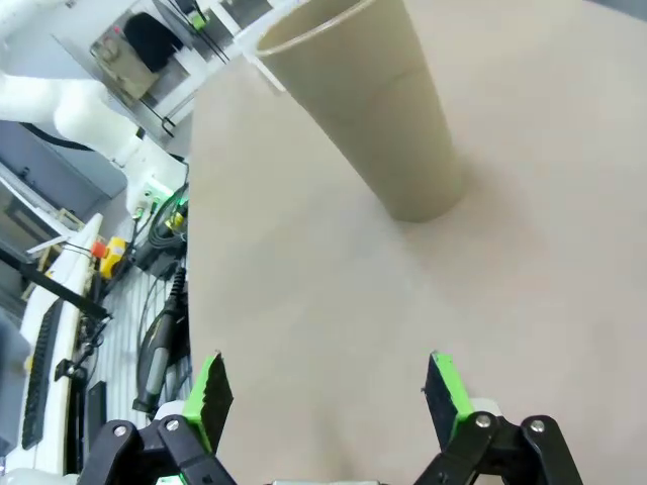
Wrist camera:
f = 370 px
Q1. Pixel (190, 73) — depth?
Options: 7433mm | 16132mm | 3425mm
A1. 3425mm

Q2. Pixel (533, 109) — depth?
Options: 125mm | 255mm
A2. 255mm

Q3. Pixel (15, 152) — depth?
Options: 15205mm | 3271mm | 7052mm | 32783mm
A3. 3271mm

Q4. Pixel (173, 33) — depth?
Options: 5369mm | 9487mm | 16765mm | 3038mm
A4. 3038mm

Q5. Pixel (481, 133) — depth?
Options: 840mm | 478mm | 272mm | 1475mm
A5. 272mm

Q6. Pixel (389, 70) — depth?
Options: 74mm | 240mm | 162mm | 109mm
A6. 162mm

